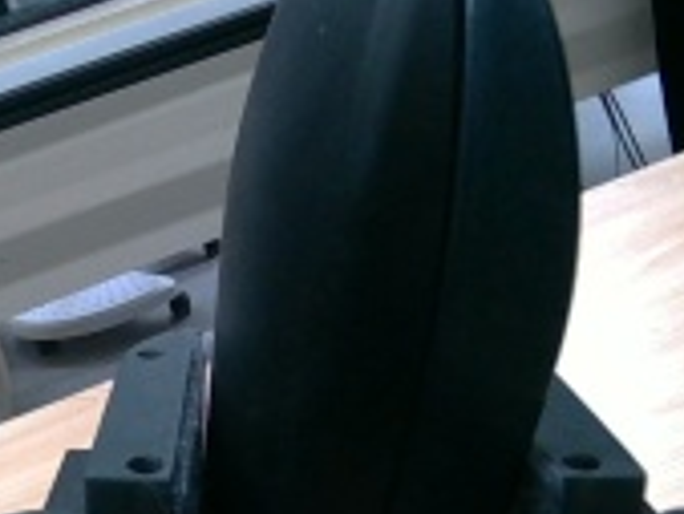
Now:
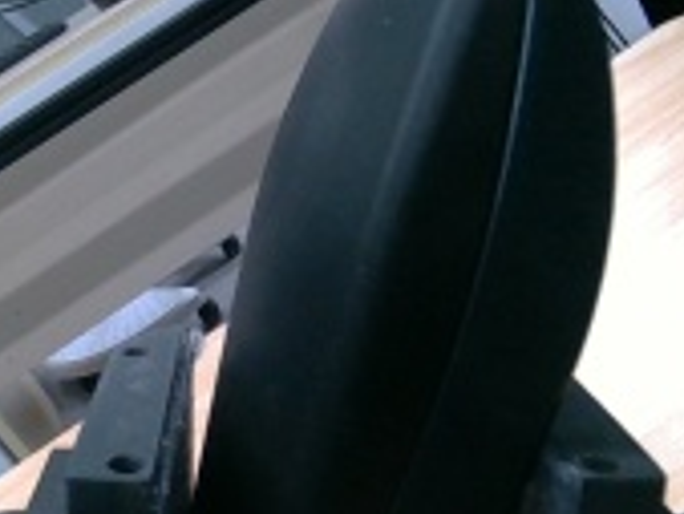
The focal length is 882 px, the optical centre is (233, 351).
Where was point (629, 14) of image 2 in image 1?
[652, 118]
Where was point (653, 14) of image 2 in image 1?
[676, 124]
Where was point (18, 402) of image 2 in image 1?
out of view
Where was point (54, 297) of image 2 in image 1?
[42, 255]
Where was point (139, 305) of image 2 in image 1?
[116, 284]
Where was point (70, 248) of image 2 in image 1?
[69, 212]
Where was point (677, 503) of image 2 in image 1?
out of view
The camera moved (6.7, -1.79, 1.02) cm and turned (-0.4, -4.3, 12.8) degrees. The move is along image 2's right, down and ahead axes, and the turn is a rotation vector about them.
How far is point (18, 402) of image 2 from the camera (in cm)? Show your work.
Same point in image 1: out of view, so can't triangulate
Depth ≈ 174.3 cm
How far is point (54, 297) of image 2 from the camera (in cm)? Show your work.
Same point in image 1: (42, 255)
Lens distortion: small
Without the rotation = (42, 255) rotated by (0.4, 4.3, -12.8) degrees = (93, 287)
Shift in x = 93 - 54 = 39 px
Pixels from centre = 93 - 233 = -140 px
Depth = (focal length × move right - pixels from centre × move ahead) / shift = (882 × 6.7 - (-140) × 1.02) / 39 = (5909.4 - (-142.8)) / 39 = 6052.2 / 39 = 155.2 cm
